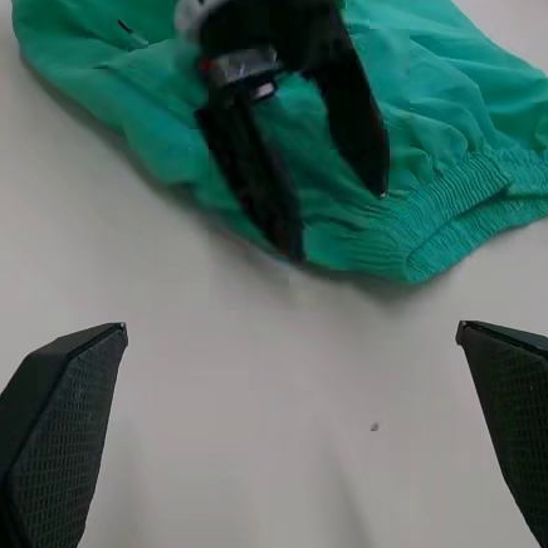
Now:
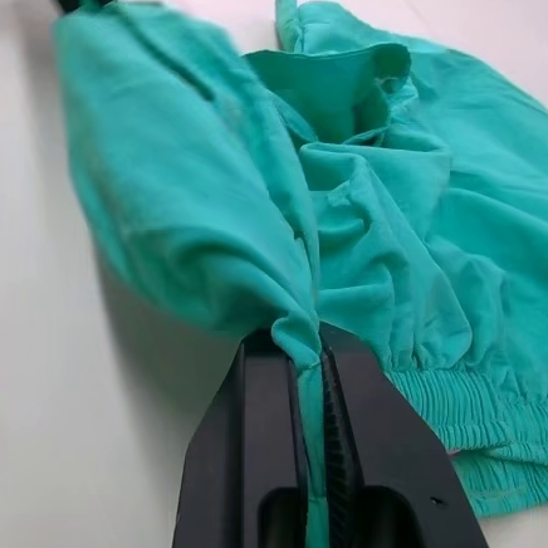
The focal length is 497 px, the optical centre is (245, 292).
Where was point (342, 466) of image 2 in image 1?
on the gripper
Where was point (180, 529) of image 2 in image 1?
on the gripper
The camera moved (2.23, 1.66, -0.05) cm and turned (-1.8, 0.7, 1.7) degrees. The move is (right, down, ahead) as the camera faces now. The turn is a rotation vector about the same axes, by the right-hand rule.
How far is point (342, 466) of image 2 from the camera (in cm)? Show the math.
Match in image 1: it moves with the camera, so can't triangulate
Depth by eye ~ 6.3 cm
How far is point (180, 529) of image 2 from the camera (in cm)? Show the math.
Match in image 1: it moves with the camera, so can't triangulate
Depth by eye ~ 5.7 cm
